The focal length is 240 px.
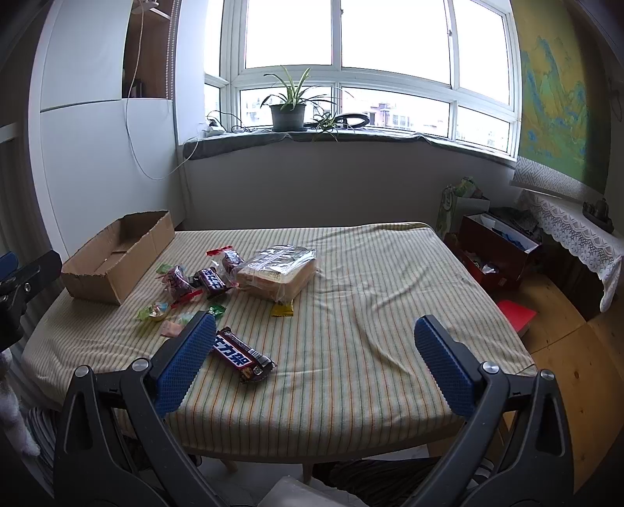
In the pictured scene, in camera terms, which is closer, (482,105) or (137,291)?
(137,291)

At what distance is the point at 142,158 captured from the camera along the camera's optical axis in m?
0.60

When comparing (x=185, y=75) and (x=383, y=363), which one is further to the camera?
(x=185, y=75)

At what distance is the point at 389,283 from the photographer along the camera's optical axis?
0.36m

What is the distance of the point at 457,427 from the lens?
0.536ft

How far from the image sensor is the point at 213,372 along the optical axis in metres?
0.22

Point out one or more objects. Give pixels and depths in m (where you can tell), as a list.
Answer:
- wooden floor (578, 370)
- lace-edged shelf (578, 231)
- wide multi-pane window (351, 58)
- striped tablecloth (370, 312): 0.299 m
- potted plant (288, 106): 0.802 m

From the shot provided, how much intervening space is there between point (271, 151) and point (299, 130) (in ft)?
0.53

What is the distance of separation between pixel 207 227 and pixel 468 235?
105.6 cm

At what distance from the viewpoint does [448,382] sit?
2.64 inches

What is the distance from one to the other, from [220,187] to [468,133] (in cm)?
179.0

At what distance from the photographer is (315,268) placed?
37.6 centimetres

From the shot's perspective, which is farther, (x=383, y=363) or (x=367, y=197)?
(x=367, y=197)

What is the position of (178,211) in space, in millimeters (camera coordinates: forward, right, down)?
(884, -558, -144)

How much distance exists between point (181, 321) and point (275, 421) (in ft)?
0.59

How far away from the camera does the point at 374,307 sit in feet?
1.01

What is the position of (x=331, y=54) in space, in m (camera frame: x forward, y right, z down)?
(1.214, 0.123, -1.272)

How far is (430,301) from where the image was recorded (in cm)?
30.8
